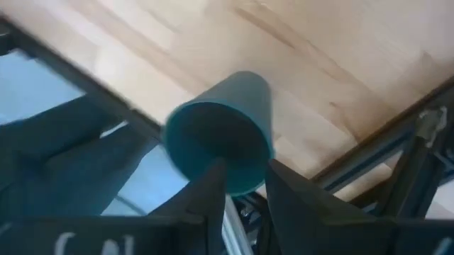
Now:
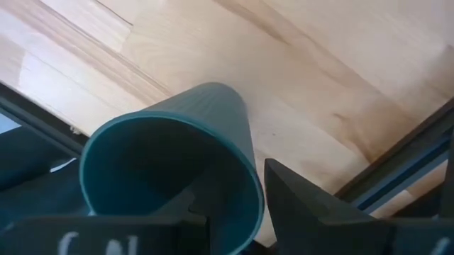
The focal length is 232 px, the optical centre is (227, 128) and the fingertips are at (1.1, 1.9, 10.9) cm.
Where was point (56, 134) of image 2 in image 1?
[117, 109]
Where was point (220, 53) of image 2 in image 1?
[243, 53]
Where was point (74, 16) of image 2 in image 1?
[133, 22]
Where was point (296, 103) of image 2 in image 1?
[300, 93]
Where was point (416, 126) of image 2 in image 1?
[395, 115]
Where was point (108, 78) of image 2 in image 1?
[158, 68]
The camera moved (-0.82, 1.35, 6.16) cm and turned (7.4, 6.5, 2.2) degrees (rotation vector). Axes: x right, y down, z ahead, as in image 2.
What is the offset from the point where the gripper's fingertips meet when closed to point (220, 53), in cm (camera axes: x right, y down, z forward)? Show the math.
Match in image 1: (243, 53)
Lens distortion: small
Corrected for the turn = (243, 53) rotated by (-7.4, -6.5, -2.2) degrees = (214, 85)
Disparity in y = 85 - 53 = 32 px
Pixels from centre = 85 - 128 = -43 px
Depth = (focal length * move down - pixels from centre * move ahead) / disparity = (232 * 1.35 - (-43) * 6.16) / 32 = (313.2 - (-264.88)) / 32 = 578.08 / 32 = 18.1 cm
Right of the camera = (x - centre x) * depth / focal length = (220 - 227) * 18.1 / 232 = -0.5 cm
Down from the camera = (y - centre y) * depth / focal length = (53 - 128) * 18.1 / 232 = -5.9 cm
From the fingertips = (right, down, depth) - fingertips = (-0.5, -5.9, 18.1) - (1.1, 1.9, 10.9) = (-1.6, -7.8, 7.2) cm
Between the fingers? no
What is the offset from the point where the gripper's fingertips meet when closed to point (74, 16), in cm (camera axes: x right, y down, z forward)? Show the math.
Match in image 1: (133, 22)
Lens distortion: small
Corrected for the turn = (133, 22) rotated by (-7.4, -6.5, -2.2) degrees = (103, 56)
Disparity in y = 56 - 16 = 40 px
Pixels from centre = 56 - 128 = -72 px
Depth = (focal length * move down - pixels from centre * move ahead) / disparity = (232 * 1.35 - (-72) * 6.16) / 40 = (313.2 - (-443.52)) / 40 = 756.72 / 40 = 18.9 cm
Right of the camera: about -12.6 cm
Down from the camera: about -9.3 cm
From the fingertips = (right, down, depth) - fingertips = (-12.6, -9.3, 18.9) - (1.1, 1.9, 10.9) = (-13.7, -11.2, 8.0) cm
Between the fingers? no
